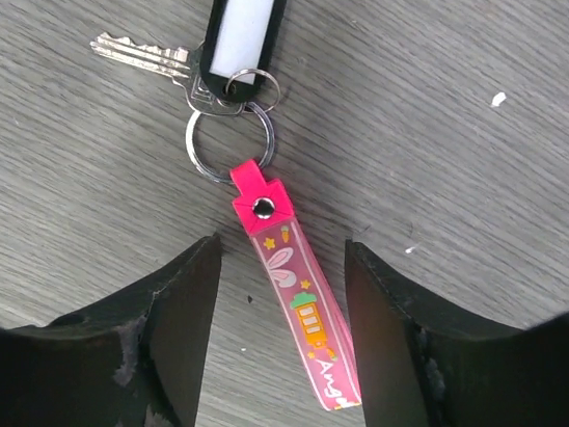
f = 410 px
- Distance of the surface at (549, 138) relative to the surface at (160, 14)?
- 5.5 inches.
- What's the distance from my viewpoint to the keys at (152, 57)?
- 5.2 inches.
- If I'm looking through this camera, how far away is the surface at (292, 188)?
- 5.8 inches.
- camera to the white label at (243, 26) distance pls
- 4.9 inches.
- How far back from the lens is the surface at (37, 27)?
- 5.0 inches.
- Estimate the camera's range to the surface at (307, 36).
- 5.1 inches.
- How far off is the surface at (549, 138) from whoever took this picture?
- 5.6 inches.
